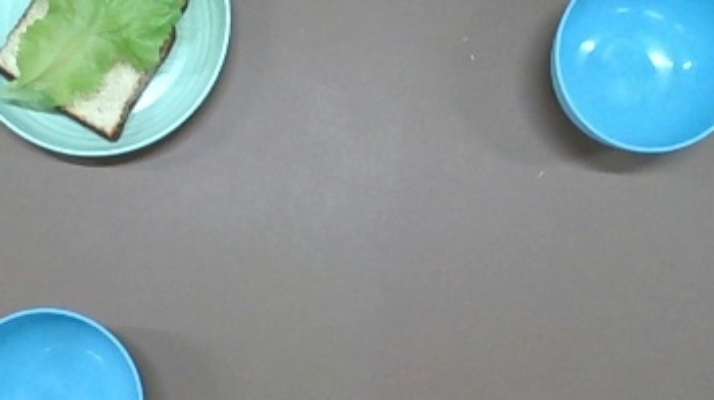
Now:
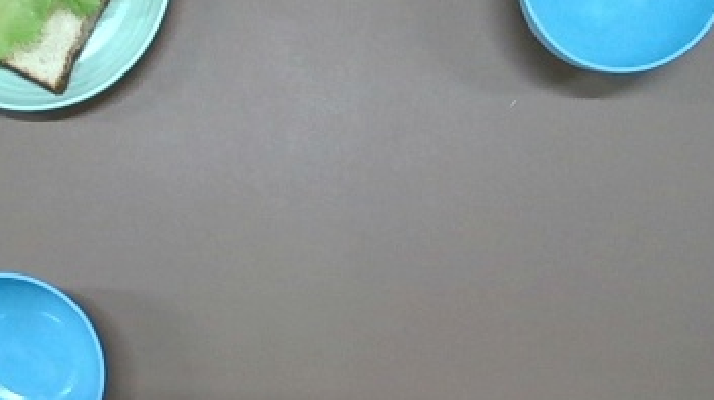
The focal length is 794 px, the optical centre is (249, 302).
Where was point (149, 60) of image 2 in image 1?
[201, 115]
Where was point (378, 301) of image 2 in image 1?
[406, 354]
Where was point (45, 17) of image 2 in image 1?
[106, 69]
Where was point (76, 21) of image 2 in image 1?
[134, 74]
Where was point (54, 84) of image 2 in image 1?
[109, 132]
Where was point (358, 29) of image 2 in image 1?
[399, 97]
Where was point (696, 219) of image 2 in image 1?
[711, 292]
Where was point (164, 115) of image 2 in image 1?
[211, 167]
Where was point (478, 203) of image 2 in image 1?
[505, 266]
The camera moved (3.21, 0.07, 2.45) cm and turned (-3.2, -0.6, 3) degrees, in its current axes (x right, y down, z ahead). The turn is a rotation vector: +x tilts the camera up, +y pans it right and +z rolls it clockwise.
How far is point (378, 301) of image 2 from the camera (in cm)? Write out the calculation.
In image 1: (406, 354)
Lens distortion: small
Corrected for the turn = (406, 354) rotated by (3.2, 0.6, -3) degrees = (416, 301)
Disparity in x = 416 − 378 = 38 px
Pixels from centre = 416 − 249 = 167 px
Depth = (focal length × move right − pixels from centre × move ahead) ÷ disparity = (794 × 3.21 − 167 × 2.45) ÷ 38 = (2548.74 − 409.15) ÷ 38 = 2139.59 ÷ 38 = 56.3 cm
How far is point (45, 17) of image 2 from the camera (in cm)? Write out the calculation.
In image 1: (106, 69)
Lens distortion: small
Corrected for the turn = (106, 69) rotated by (3.2, 0.6, -3) degrees = (99, 28)
Disparity in x = 99 − 45 = 54 px
Pixels from centre = 99 − 249 = -150 px
Depth = (focal length × move right − pixels from centre × move ahead) ÷ disparity = (794 × 3.21 − (-150) × 2.45) ÷ 54 = (2548.74 − (-367.5)) ÷ 54 = 2916.24 ÷ 54 = 54.0 cm
